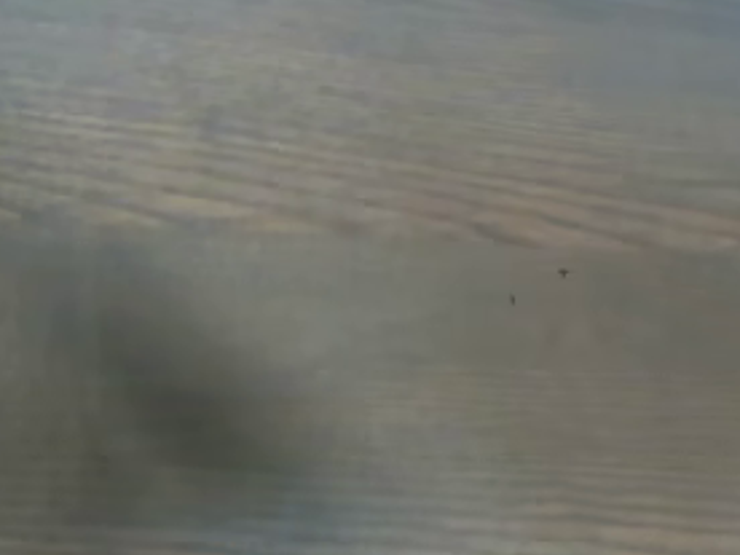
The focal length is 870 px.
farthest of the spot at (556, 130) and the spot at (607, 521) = spot at (556, 130)
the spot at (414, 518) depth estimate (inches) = 15.4
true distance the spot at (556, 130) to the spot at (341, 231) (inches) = 6.5
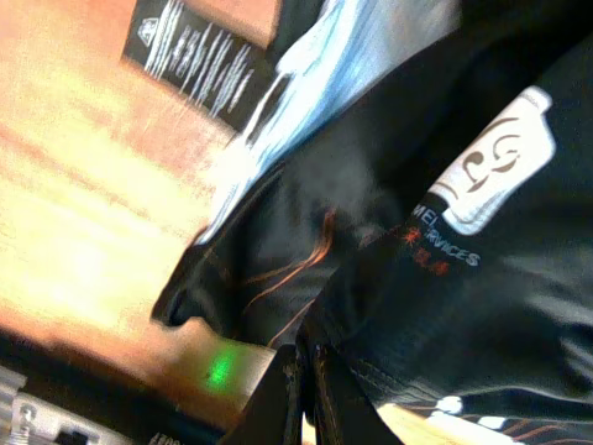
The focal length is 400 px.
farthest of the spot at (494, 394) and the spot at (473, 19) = spot at (494, 394)
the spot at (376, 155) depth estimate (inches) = 5.6
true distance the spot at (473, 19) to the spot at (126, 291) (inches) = 7.6
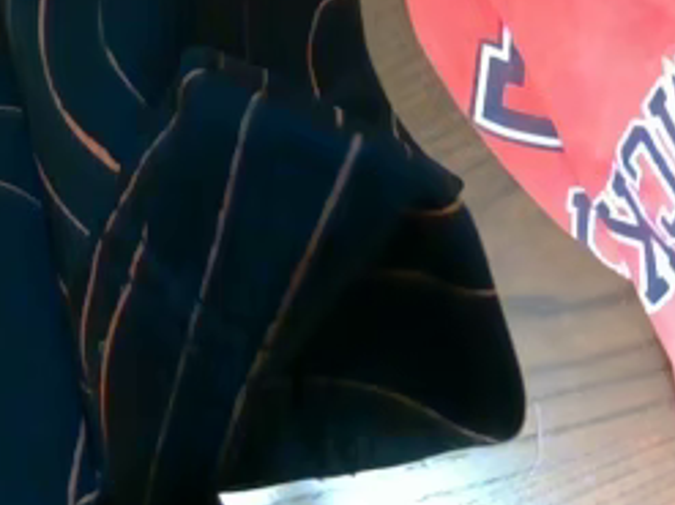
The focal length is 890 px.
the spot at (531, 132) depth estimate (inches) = 13.6
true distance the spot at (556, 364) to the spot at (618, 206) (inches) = 2.9
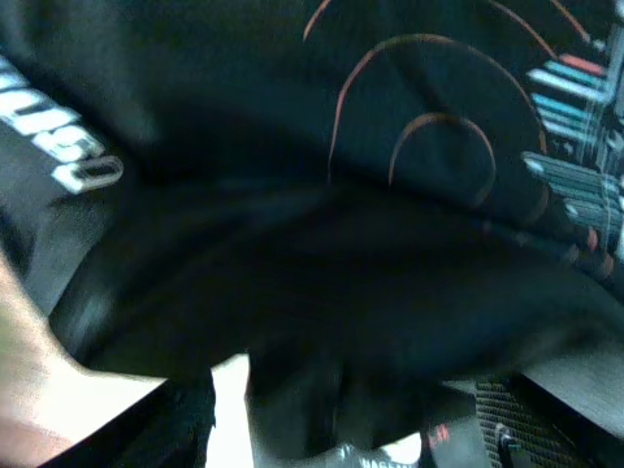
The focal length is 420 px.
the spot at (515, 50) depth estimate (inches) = 3.3
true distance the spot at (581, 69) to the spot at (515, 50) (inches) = 0.6
